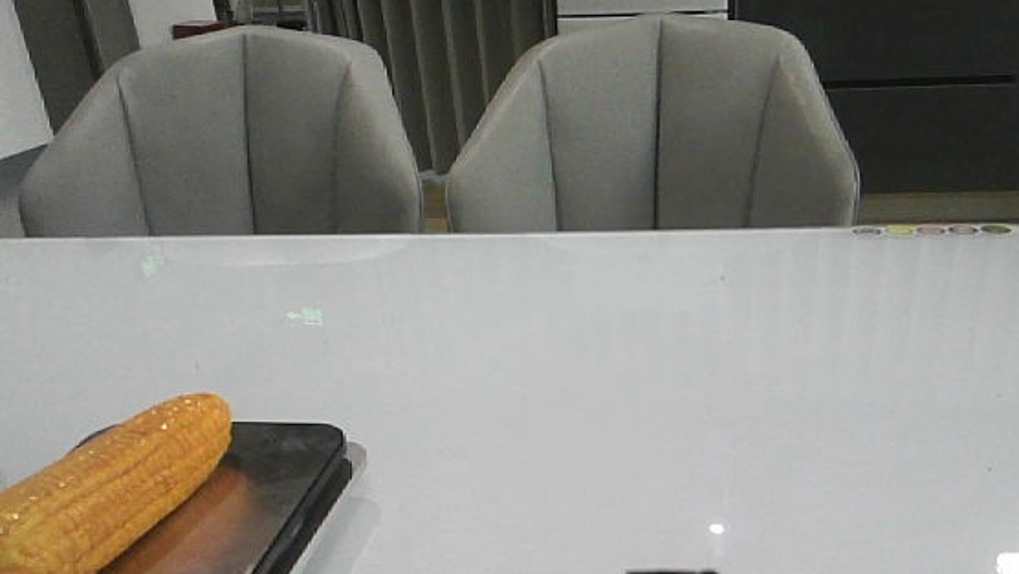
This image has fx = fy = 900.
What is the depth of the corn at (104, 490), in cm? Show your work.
Real span ~ 4.5 cm
Endpoints: (78, 446), (133, 539)
Apparent span = sqrt((133 - 78)**2 + (539 - 446)**2) = 108 px
Depth = focal length * real span / apparent span = 900 * 4.5 / 108 = 37.5 cm
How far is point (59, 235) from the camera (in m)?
1.10
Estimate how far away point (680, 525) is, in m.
0.44
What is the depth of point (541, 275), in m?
0.77
